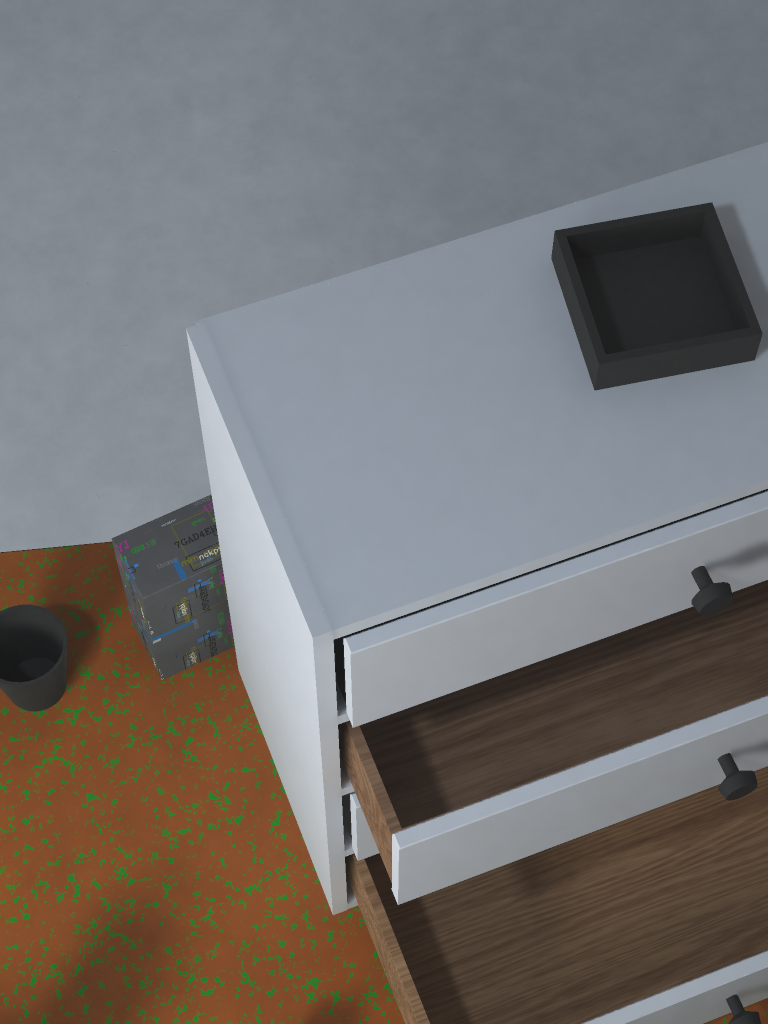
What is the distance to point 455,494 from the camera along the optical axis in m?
1.237

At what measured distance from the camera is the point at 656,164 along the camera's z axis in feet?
10.160

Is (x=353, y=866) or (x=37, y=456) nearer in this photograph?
(x=353, y=866)

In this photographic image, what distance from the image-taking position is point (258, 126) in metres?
3.135

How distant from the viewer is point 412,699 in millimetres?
1295

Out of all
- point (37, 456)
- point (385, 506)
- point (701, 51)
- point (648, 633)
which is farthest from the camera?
point (701, 51)

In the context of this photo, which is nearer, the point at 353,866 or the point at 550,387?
the point at 550,387

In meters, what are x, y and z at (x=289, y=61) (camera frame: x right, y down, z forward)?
(-0.154, -0.735, 3.202)

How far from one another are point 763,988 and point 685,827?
0.533ft

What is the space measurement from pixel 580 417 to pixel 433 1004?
1.897ft

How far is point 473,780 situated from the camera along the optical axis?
1.418 metres

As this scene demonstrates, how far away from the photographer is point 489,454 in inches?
49.27

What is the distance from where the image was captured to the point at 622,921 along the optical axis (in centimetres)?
163.5

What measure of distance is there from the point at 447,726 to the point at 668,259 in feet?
1.235

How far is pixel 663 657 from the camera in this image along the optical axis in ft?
4.810

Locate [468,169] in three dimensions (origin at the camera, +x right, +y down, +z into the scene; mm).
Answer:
(133, -539, 3092)

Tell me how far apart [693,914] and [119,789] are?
50.3 centimetres

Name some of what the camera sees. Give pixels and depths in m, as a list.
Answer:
- cup [32, 657]: 1.767 m
